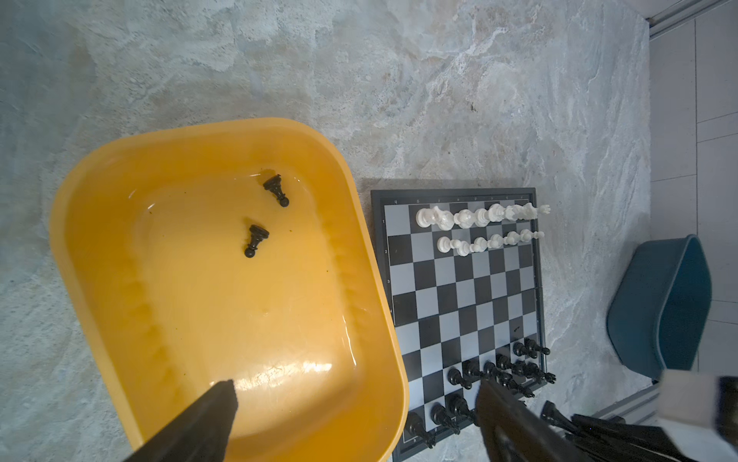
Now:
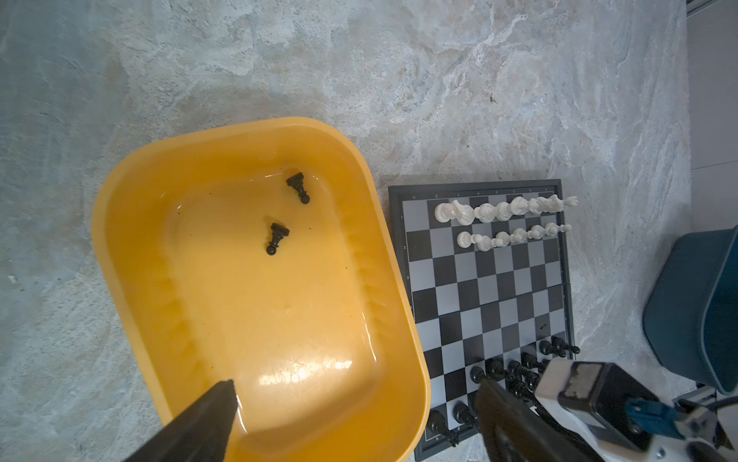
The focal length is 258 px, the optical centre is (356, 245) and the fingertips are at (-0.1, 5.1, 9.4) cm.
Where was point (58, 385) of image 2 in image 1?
[9, 396]
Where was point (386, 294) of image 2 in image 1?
[367, 298]
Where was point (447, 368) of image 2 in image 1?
[425, 370]
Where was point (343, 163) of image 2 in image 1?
[325, 166]
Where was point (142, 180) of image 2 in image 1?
[108, 177]
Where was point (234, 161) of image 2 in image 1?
[211, 161]
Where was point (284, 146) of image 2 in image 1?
[264, 147]
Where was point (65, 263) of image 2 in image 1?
[19, 264]
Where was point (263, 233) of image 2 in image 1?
[242, 234]
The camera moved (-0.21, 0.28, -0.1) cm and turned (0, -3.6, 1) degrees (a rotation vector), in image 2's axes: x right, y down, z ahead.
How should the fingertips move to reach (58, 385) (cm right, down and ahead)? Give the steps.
In image 1: (9, 396)
Lens distortion: small
Corrected for the turn = (9, 396) rotated by (0, 3.6, -1) degrees = (53, 390)
Shift in x = 53 - 58 = -5 px, too small to triangulate
Estimated depth ≈ 17.5 cm
Right of the camera ≈ -20.4 cm
Down from the camera ≈ 8.8 cm
Offset = (right, down, depth) - fingertips = (-20.4, 8.8, 17.5) - (-0.1, 5.1, 9.4) = (-20.3, 3.7, 8.1) cm
Between the fingers? no
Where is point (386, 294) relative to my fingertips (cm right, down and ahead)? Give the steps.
In image 1: (367, 298)
Lens distortion: small
Corrected for the turn = (367, 298) rotated by (0, 3.6, -1) degrees = (384, 298)
Shift in y = 298 - 294 = 4 px, too small to triangulate
Estimated depth ≈ 21.4 cm
Right of the camera ≈ 2.5 cm
Down from the camera ≈ 3.8 cm
Offset = (right, down, depth) - fingertips = (2.5, 3.8, 21.4) - (-0.1, 5.1, 9.4) = (2.6, -1.3, 12.0) cm
Between the fingers? no
